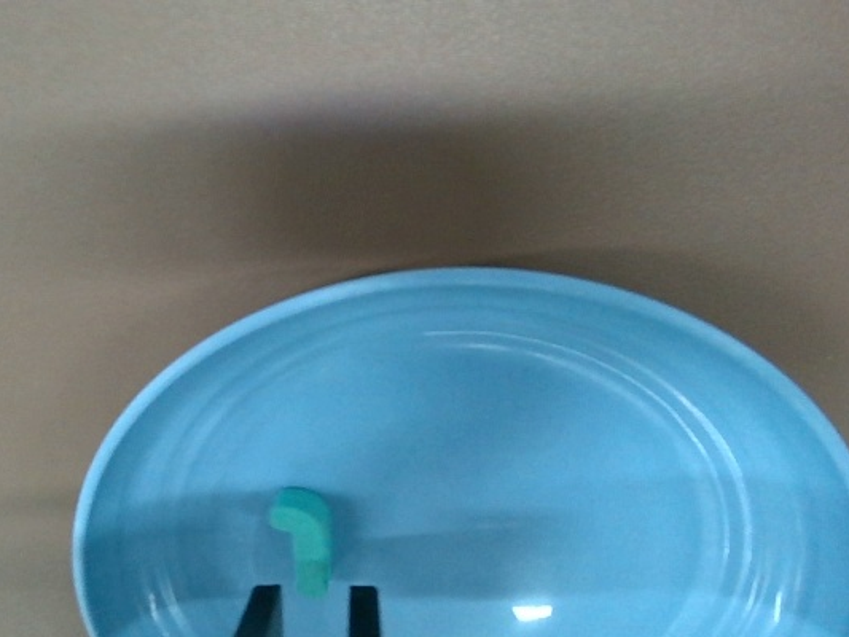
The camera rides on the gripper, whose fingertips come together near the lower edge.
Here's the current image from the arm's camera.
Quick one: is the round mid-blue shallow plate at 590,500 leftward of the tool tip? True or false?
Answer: false
